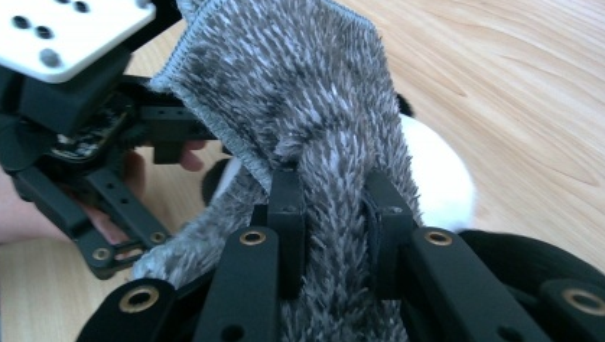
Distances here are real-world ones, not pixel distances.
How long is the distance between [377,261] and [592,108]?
0.753 feet

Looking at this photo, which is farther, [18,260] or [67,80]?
[18,260]

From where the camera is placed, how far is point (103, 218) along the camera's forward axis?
14.6 centimetres

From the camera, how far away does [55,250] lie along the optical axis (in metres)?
0.274

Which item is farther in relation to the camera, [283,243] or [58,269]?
[58,269]

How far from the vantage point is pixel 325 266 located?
0.079 m

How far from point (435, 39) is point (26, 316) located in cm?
40.9

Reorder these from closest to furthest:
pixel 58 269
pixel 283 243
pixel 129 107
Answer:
pixel 283 243, pixel 129 107, pixel 58 269

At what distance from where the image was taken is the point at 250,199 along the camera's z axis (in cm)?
11.0

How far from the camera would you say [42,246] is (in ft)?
0.921

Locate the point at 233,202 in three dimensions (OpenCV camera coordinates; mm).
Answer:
(-25, 11, 111)

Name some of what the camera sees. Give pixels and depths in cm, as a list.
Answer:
- grey furry cloth (299, 90): 9.1 cm

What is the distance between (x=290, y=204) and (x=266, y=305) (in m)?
0.030

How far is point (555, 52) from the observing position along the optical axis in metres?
0.235

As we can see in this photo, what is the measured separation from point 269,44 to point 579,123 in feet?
0.742

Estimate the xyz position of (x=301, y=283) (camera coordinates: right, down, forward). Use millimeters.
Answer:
(0, 28, 78)

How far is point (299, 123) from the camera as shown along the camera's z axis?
0.089 metres

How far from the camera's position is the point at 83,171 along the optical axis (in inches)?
5.75
